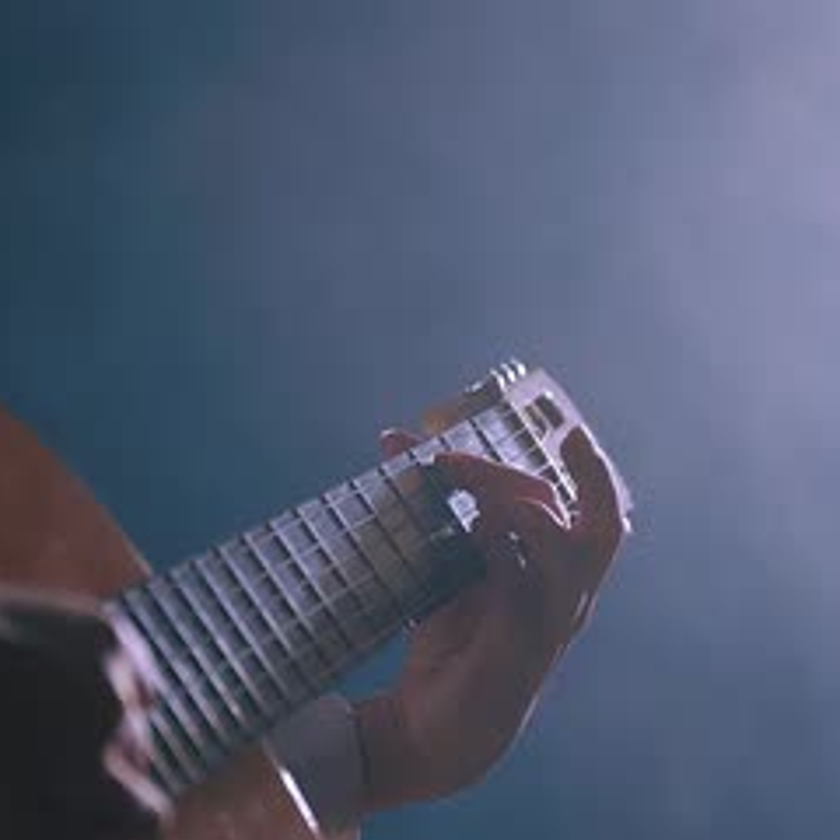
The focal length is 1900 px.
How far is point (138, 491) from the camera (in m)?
1.59
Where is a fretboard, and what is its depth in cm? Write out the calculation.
Pixel: (309, 596)
Edge pixels: (152, 722), (530, 428)
Size in the image = sqrt((530 - 152)^2 + (722 - 428)^2) = 479 px
Actual size ≈ 26.5 cm
Distance from the camera = focal length * actual size / size in the image = 1900 * 26.5 / 479 = 105.1 cm
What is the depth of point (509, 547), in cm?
125.3
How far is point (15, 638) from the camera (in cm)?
74.5
